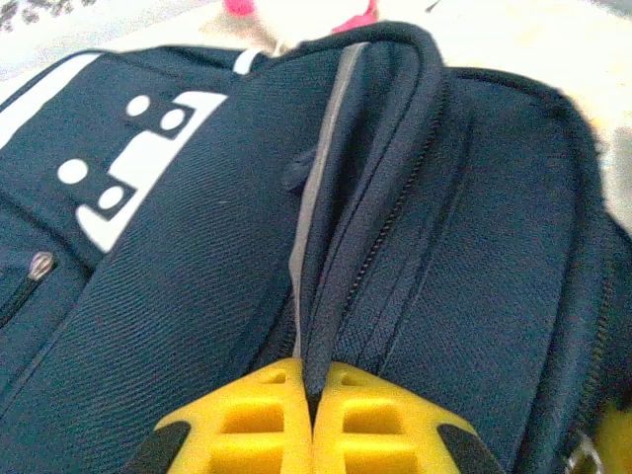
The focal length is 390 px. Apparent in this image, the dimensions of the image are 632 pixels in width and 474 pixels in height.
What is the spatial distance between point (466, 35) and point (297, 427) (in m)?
0.455

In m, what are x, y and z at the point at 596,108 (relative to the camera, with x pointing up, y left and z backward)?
(0.124, -0.271, -0.361)

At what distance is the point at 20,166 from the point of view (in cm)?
24.1

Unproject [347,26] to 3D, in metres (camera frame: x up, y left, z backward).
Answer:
(0.204, -0.036, -0.367)

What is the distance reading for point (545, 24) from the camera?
0.439 m

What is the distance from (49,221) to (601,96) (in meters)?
0.473

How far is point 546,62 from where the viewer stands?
0.401m

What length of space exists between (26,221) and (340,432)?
0.235m

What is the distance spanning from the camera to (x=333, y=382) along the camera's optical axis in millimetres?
79

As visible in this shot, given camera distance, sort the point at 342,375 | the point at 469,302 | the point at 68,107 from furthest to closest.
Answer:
the point at 68,107 → the point at 469,302 → the point at 342,375

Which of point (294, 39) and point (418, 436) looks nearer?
point (418, 436)

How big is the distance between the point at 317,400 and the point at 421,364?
0.035 m

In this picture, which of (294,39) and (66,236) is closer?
(66,236)

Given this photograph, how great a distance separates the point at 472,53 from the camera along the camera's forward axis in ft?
1.346

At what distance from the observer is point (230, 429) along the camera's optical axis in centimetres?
6.9

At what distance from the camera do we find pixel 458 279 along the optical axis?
0.350ft

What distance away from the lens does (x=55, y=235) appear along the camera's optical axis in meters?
0.214
